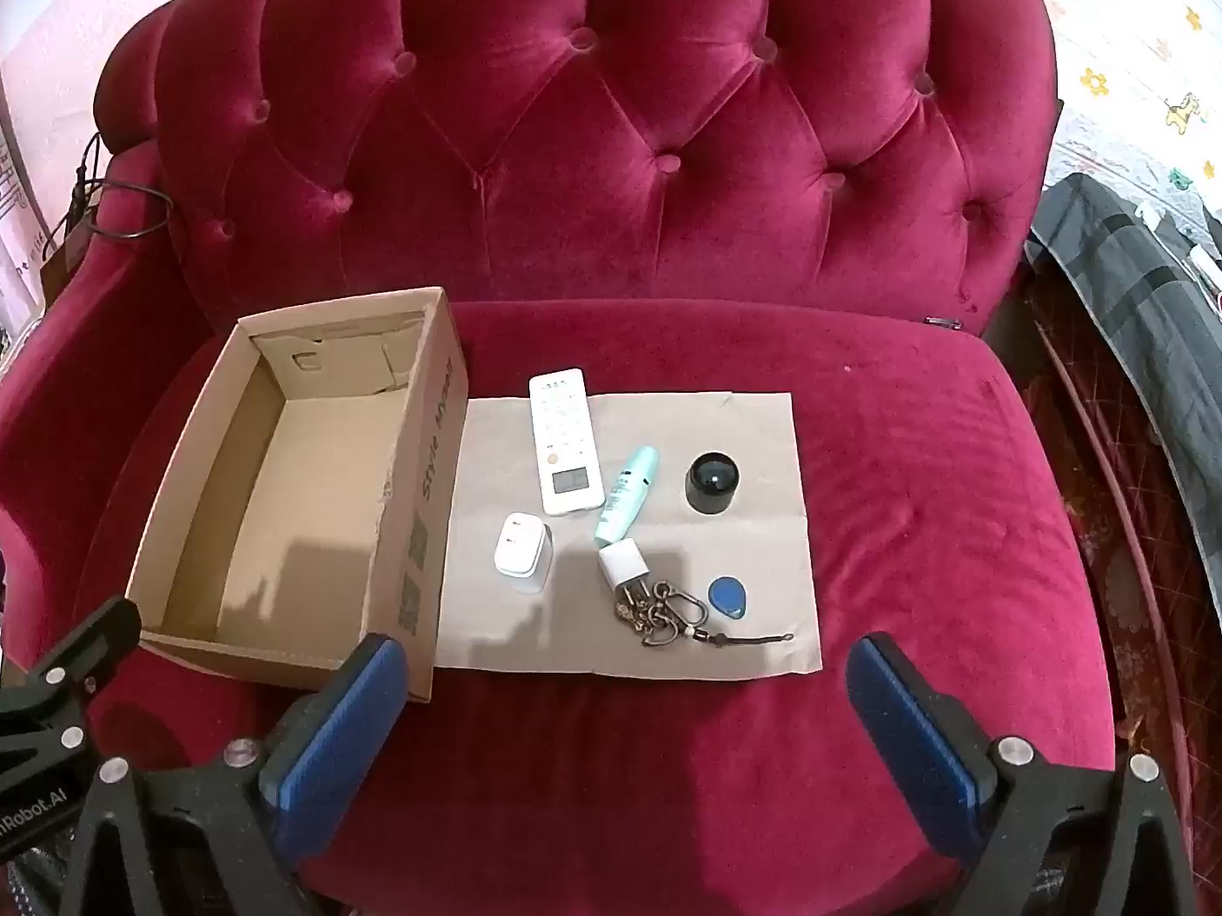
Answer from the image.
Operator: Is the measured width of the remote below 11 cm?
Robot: yep
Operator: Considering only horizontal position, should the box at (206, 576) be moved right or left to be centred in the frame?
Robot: right
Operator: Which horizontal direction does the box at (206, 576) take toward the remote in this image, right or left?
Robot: right
